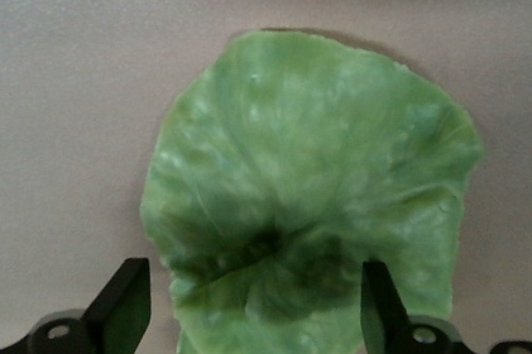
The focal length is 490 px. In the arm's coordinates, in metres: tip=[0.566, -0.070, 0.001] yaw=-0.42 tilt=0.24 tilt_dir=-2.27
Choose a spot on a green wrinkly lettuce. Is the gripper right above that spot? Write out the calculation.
Green wrinkly lettuce: pixel (311, 161)
Where the gripper would land: (255, 295)
Gap right in the picture ≈ 0.019 m
Gap up in the picture ≈ 0.050 m
Picture right, in the arm's axes = (cos(yaw), sin(yaw)) = (cos(-0.42), sin(-0.42)) = (0.913, -0.408)
Picture up, in the arm's axes = (-sin(yaw), cos(yaw)) = (0.408, 0.913)
Move = gap right × picture right + gap up × picture up = 0.019 × (0.913, -0.408) + 0.050 × (0.408, 0.913) = (0.038, 0.038) m
Goal = tip + move = (0.566, -0.070) + (0.038, 0.038) = (0.604, -0.032) m
Length of the move = √(0.038² + 0.038²) = 0.054 m
Lined up (within 0.02 m)? 0.054 ≥ 0.02, so no
